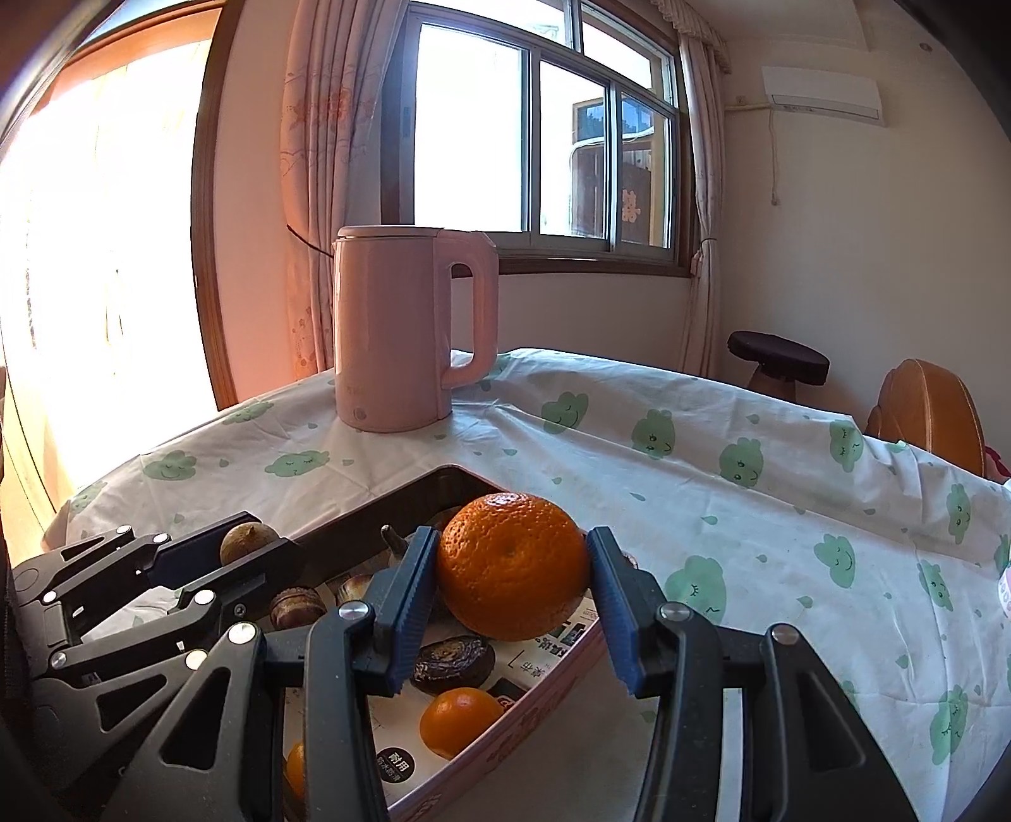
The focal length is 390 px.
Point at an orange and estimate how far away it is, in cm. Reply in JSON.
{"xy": [514, 560], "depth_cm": 9.8}
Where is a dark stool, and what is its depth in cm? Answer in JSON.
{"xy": [788, 363], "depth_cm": 149.2}
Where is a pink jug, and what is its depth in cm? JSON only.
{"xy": [395, 380], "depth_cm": 37.9}
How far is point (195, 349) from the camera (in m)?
0.759
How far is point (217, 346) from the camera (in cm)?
78.3
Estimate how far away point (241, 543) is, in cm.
11.6
